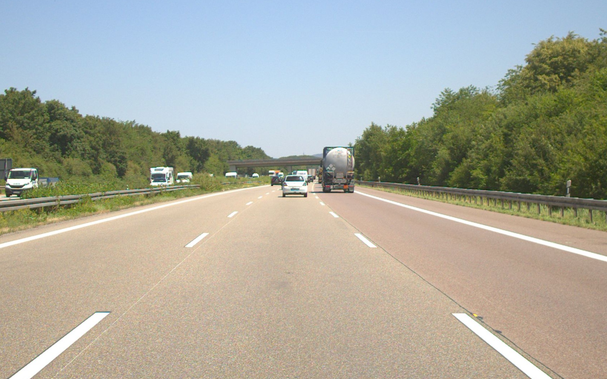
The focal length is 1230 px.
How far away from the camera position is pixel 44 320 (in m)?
12.4

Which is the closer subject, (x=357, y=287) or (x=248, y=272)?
(x=357, y=287)

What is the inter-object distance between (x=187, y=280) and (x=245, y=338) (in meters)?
5.99

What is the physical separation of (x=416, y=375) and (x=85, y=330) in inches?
149

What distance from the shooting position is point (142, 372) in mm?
9282

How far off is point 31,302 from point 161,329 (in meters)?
3.08

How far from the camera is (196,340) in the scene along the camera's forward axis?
11108mm

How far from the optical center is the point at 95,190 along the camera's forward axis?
5007 cm

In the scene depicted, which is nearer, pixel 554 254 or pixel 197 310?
pixel 197 310

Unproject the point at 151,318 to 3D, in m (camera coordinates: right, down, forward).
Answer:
(-1.56, 1.32, 12.56)

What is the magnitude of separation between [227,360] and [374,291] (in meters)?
5.89

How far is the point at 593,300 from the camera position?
1483 centimetres

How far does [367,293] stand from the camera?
50.6 feet

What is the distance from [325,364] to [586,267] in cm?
1093

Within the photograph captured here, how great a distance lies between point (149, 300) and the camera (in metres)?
14.5

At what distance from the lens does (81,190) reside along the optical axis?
47.4m

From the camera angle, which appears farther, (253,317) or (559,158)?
(559,158)

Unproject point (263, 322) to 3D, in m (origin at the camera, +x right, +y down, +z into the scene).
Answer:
(-0.40, 1.34, 12.40)

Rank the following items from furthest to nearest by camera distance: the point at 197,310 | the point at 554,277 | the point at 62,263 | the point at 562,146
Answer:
the point at 562,146, the point at 62,263, the point at 554,277, the point at 197,310

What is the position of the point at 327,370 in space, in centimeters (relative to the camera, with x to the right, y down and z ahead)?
(18, 138, 945)

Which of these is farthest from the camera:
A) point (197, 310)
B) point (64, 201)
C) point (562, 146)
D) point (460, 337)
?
point (562, 146)

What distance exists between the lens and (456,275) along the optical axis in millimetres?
18272

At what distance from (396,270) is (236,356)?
30.1ft
